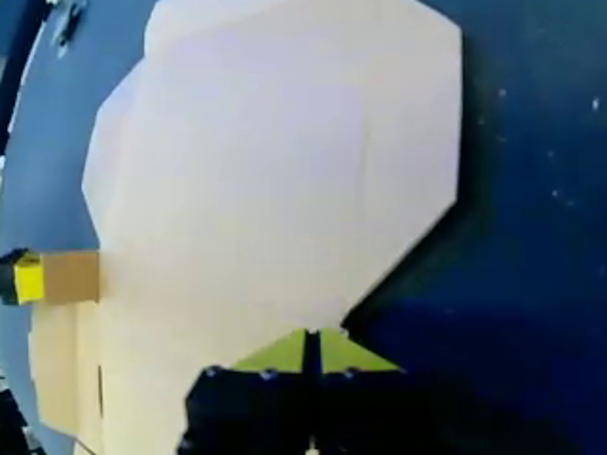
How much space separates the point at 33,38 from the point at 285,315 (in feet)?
4.586

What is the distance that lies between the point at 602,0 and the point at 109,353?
321 mm

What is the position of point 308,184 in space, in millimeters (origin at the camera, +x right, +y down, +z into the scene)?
(2, -16, 153)

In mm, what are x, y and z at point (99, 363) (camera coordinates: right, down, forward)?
(-146, 102, 250)

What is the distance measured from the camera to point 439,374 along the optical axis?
4.57 inches

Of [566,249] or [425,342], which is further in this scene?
[425,342]

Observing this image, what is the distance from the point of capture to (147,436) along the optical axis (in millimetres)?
209

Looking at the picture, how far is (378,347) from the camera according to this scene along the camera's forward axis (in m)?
0.129

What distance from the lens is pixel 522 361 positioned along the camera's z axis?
0.101m

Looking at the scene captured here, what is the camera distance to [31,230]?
0.392 meters

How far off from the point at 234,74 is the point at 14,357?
0.529 meters

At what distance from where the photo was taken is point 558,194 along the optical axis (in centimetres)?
9.9

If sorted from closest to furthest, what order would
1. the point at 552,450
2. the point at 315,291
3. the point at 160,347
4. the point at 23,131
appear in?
the point at 552,450 < the point at 315,291 < the point at 160,347 < the point at 23,131

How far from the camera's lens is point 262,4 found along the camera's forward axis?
181 millimetres

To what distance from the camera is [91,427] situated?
0.259 meters

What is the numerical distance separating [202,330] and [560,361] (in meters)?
0.152

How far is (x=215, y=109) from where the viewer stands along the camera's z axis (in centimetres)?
19.3

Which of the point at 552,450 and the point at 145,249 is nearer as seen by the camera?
the point at 552,450

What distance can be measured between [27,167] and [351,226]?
50.2 centimetres

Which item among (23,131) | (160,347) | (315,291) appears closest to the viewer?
(315,291)

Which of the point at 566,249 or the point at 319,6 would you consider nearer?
the point at 566,249

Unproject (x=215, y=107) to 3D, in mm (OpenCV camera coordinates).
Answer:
(-45, -61, 193)

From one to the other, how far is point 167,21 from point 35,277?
0.193m
